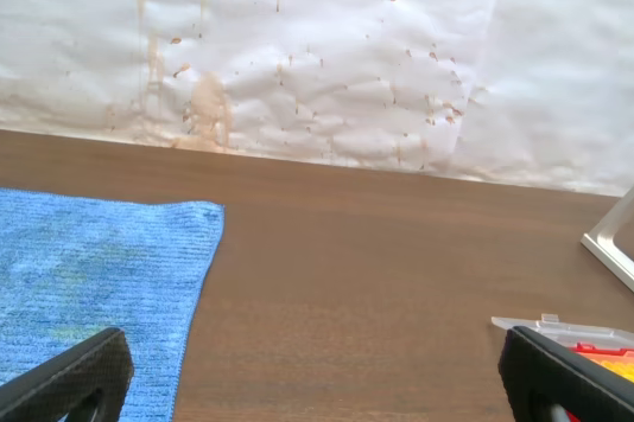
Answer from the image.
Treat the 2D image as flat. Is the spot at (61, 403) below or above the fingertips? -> below
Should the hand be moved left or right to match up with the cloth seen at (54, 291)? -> left
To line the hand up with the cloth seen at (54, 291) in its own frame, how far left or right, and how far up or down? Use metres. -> left 0.223, down 0.129
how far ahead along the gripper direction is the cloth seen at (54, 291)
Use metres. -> 0.171
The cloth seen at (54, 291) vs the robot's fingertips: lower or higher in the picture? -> higher
